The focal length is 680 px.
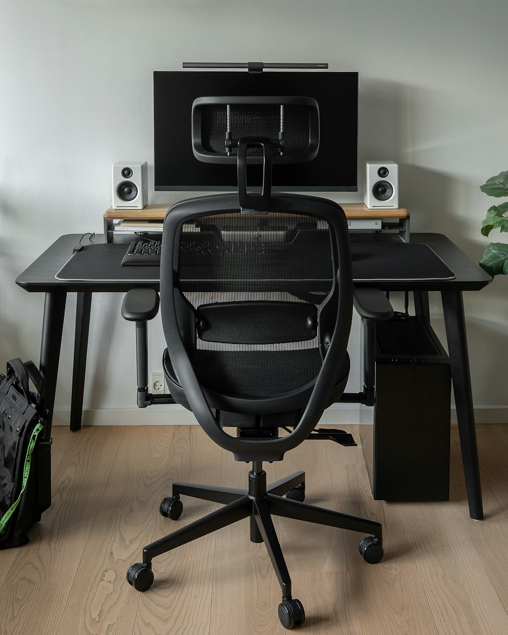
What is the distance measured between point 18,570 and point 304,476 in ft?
2.97

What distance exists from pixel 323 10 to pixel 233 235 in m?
1.35

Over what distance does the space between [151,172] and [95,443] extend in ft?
3.53

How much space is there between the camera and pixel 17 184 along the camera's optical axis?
2623mm

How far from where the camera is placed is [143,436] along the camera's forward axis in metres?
2.75

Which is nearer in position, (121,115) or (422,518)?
(422,518)

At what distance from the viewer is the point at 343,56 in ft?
8.18

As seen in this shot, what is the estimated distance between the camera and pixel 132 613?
68.0 inches

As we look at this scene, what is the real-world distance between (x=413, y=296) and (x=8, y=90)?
174cm

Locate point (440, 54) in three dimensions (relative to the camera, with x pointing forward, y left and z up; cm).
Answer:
(249, -68, 96)

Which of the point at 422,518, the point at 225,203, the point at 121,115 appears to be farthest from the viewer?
the point at 121,115

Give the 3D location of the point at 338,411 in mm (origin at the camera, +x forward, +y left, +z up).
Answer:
(2844, -353, -394)

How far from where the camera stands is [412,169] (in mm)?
2598

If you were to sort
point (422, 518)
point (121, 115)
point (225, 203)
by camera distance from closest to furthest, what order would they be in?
point (225, 203), point (422, 518), point (121, 115)

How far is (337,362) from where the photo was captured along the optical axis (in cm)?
160

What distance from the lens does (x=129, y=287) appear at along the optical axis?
1.97 meters

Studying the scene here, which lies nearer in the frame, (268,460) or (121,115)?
(268,460)

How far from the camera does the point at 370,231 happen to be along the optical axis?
2.55 metres

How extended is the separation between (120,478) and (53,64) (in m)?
1.53

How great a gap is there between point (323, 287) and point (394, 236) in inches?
39.2

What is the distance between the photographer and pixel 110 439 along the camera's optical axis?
2713 mm

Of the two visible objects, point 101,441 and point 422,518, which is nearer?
point 422,518

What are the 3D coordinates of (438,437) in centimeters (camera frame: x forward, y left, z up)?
(217, -59, -38)
